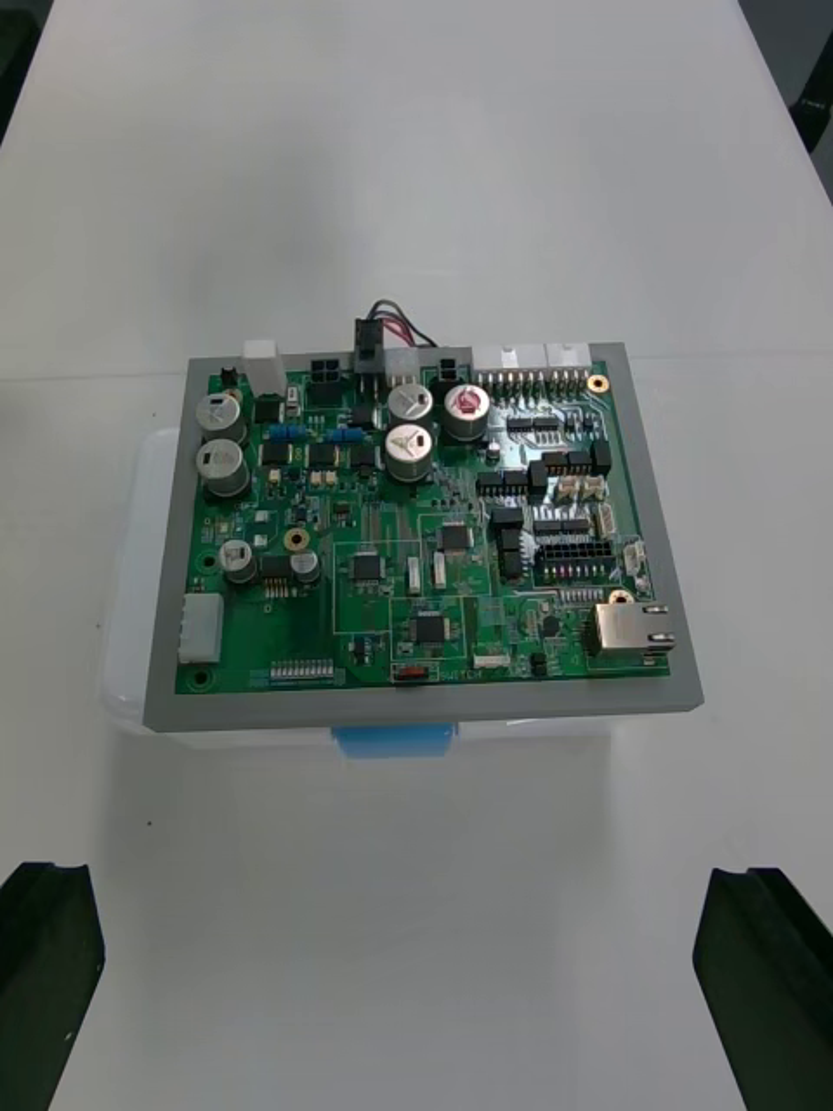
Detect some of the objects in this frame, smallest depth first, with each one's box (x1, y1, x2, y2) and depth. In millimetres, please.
- gray rectangular tray: [144, 344, 703, 733], 233 mm
- green circuit board: [177, 356, 668, 696], 253 mm
- clear plastic box: [99, 429, 611, 757], 273 mm

